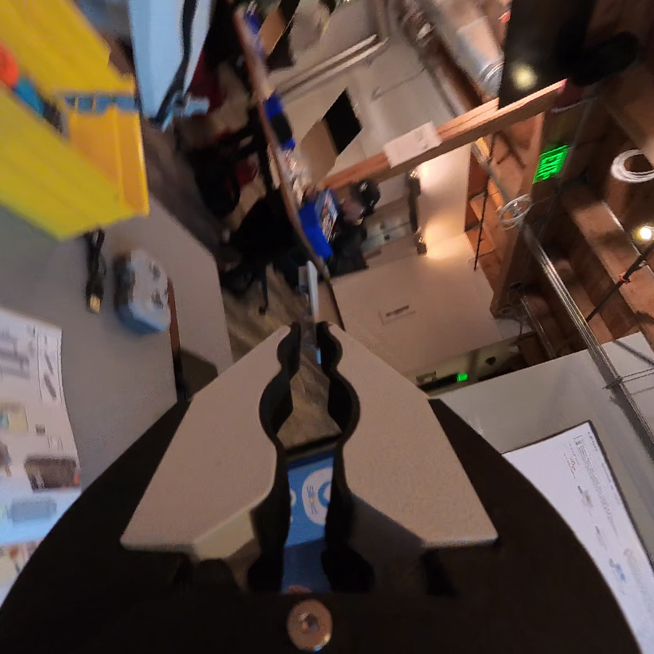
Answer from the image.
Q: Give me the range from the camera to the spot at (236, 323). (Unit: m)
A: 2.691
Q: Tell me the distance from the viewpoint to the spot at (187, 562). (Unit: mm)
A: 58
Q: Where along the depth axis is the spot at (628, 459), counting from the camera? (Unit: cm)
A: 375.0
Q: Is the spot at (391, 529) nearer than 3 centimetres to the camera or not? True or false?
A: false
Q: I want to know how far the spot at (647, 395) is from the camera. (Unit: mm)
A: 3960
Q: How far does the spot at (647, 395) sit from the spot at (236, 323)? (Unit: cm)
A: 419.1
